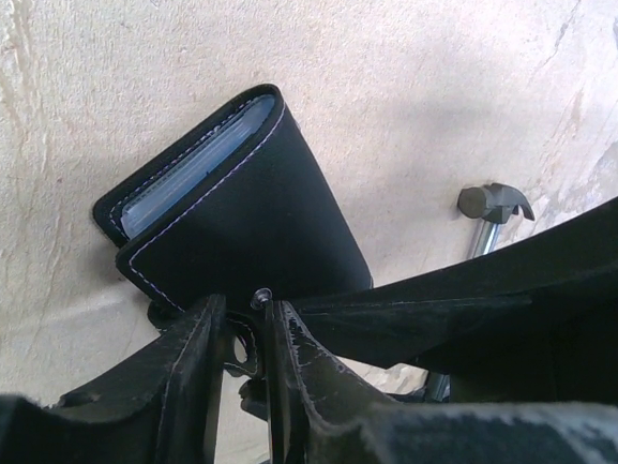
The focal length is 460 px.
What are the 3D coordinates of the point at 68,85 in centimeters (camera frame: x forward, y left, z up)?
(12.1, 6.7, 4.1)

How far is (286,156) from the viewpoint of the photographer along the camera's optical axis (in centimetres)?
15.3

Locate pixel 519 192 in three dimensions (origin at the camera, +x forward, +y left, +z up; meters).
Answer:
(0.285, -0.125, 0.024)

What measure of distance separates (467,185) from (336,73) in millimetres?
125

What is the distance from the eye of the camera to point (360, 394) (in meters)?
0.076

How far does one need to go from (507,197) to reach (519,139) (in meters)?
0.042

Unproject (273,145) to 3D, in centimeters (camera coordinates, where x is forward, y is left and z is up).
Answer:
(14.6, 1.2, 2.7)

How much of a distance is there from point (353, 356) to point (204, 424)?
8.6 cm

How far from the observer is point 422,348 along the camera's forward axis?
164mm

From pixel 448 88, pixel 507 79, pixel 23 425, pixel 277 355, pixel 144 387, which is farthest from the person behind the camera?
pixel 507 79

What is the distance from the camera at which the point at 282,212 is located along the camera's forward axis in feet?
0.525

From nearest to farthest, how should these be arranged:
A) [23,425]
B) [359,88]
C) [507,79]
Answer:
[23,425]
[359,88]
[507,79]

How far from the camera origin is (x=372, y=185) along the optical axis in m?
0.217

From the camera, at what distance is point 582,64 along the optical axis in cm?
30.6

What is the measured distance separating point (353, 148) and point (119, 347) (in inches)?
4.87

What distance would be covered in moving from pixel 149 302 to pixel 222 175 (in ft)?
0.189

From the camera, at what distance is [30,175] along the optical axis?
122 mm

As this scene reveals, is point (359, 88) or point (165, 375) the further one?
point (359, 88)

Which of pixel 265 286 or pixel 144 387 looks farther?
pixel 265 286

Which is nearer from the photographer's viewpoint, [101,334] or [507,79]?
[101,334]

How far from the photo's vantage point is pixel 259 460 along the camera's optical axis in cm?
23.9

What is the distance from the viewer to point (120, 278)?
15.1 cm

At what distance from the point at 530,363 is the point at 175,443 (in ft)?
0.412
